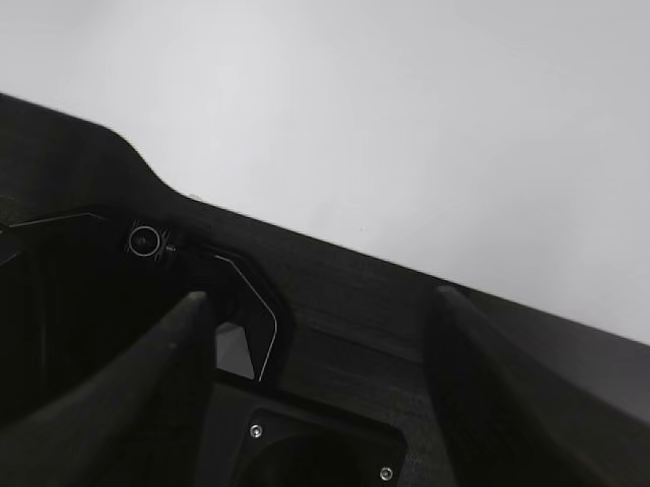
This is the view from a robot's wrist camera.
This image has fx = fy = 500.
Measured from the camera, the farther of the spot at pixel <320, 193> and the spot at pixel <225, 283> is the spot at pixel <225, 283>.
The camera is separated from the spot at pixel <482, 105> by 29.0 centimeters.
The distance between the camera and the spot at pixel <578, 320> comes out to 28.7 centimeters.
